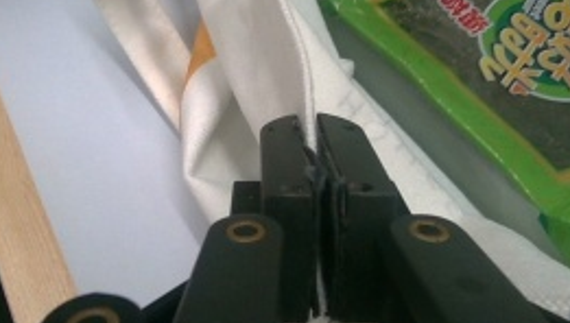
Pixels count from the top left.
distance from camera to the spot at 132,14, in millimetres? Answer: about 188 millimetres
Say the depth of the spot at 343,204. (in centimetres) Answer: about 8.0 centimetres
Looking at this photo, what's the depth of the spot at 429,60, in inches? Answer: about 6.7 inches
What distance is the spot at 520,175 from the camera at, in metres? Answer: about 0.149 metres
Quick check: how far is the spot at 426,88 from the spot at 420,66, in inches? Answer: about 0.4 inches
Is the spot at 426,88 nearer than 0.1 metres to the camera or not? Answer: no
